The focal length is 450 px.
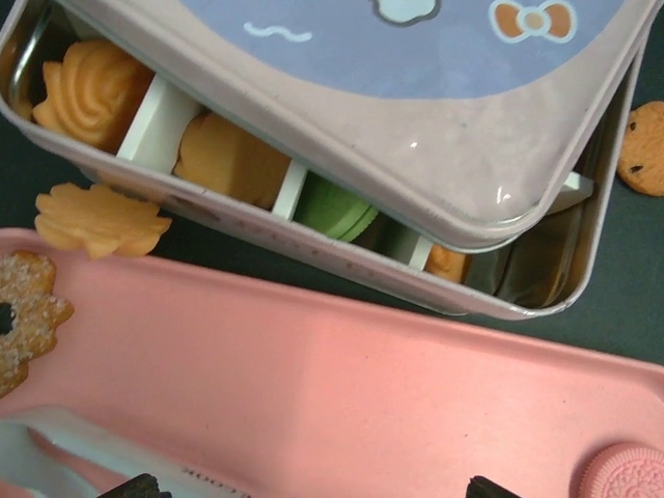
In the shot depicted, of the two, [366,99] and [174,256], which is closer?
[366,99]

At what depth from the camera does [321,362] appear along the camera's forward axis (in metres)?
0.171

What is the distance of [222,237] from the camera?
17.5 cm

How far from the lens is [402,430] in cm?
17.2

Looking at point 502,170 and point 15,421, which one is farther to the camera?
point 15,421

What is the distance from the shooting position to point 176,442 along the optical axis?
16.0cm

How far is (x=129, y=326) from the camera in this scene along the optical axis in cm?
16.4

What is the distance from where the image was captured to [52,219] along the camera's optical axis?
0.455ft

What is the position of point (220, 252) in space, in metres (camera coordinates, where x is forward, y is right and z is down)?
(0.174, -0.043, 0.001)

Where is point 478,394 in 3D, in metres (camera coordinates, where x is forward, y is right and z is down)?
(0.177, 0.057, 0.057)

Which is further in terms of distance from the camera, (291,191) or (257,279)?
(257,279)

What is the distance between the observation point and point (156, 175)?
0.122 metres

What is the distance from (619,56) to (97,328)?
18.7 centimetres

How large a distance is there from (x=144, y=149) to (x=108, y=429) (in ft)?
0.330

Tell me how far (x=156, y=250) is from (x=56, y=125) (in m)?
0.055

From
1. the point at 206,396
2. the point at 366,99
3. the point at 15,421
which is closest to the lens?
the point at 366,99

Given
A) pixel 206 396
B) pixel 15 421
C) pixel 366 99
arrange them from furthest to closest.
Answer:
pixel 206 396 > pixel 15 421 > pixel 366 99

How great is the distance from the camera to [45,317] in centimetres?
15.6

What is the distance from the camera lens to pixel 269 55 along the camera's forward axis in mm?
112

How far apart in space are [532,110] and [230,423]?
5.55 inches

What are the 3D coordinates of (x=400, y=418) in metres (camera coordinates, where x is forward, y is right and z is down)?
(0.172, 0.026, 0.065)

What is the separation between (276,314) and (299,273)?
1.8 centimetres

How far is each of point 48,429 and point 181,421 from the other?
0.043 m
